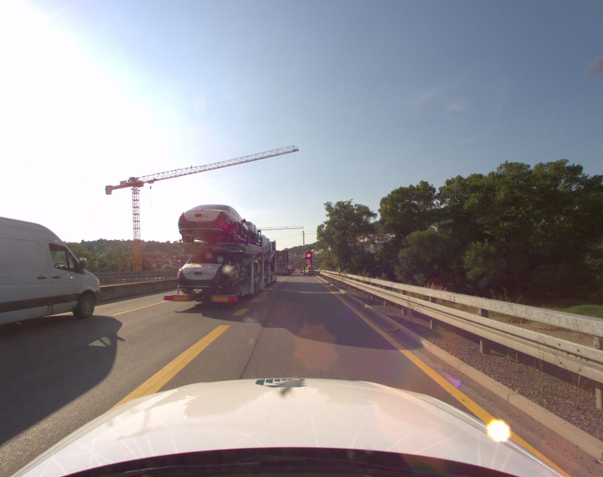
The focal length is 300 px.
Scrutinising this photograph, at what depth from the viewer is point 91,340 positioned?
221 inches

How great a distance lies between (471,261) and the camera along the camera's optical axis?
221ft

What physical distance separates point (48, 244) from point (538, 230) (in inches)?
3252

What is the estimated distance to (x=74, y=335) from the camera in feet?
19.8

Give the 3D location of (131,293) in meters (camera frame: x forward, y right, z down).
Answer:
(14.47, -8.65, 2.73)

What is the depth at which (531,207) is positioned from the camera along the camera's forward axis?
68.6 meters

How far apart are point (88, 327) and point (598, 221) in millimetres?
93753

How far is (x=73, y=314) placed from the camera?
7.65m

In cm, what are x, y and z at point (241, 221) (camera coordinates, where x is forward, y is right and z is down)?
(1253, -258, -68)

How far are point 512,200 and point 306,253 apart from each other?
46838mm

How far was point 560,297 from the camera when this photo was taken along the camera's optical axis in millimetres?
64321

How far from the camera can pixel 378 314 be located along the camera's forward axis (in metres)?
8.86

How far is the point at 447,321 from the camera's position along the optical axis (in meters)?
5.87

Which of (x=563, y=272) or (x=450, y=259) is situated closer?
(x=563, y=272)

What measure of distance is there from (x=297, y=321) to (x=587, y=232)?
3590 inches

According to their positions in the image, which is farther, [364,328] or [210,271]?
[210,271]

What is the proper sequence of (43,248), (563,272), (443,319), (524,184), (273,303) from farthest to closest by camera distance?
(524,184), (563,272), (273,303), (43,248), (443,319)

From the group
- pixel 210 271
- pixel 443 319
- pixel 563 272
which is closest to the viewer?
pixel 443 319

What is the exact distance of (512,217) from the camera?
245 ft

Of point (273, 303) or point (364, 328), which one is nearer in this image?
point (364, 328)

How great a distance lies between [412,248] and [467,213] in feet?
49.6

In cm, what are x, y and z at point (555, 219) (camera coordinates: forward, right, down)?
(6590, 5022, -330)

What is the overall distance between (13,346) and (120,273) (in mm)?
25265
